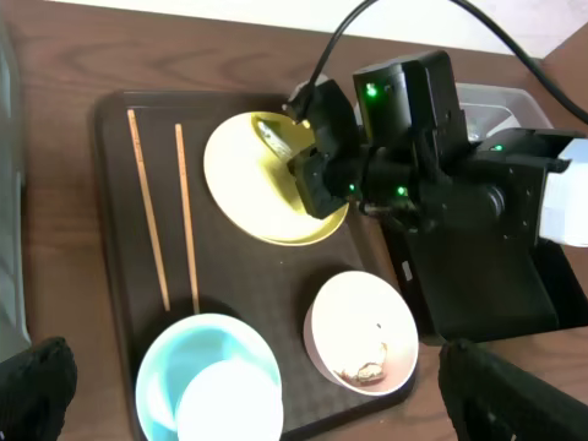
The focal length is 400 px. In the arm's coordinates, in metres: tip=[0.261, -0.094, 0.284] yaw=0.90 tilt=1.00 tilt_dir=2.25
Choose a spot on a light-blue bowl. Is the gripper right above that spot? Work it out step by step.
Light-blue bowl: pixel (183, 352)
Where the gripper would land: (144, 415)
Error right in the image ≈ 0.025 m
Error up in the image ≈ 0.048 m
Image right, in the arm's axes = (cos(yaw), sin(yaw)) = (cos(0.90), sin(0.90)) = (0.622, 0.783)
Image up, in the arm's axes = (-sin(yaw), cos(yaw)) = (-0.783, 0.622)
Move = error right × image right + error up × image up = 0.025 × (0.622, 0.783) + 0.048 × (-0.783, 0.622) = (-0.022, 0.049) m
New position = tip + move = (0.261, -0.094) + (-0.022, 0.049) = (0.239, -0.045) m
Distance to move = √((-0.022)² + 0.049²) = 0.054 m
Lined up (within 0.02 m)? 0.054 ≥ 0.02, so no
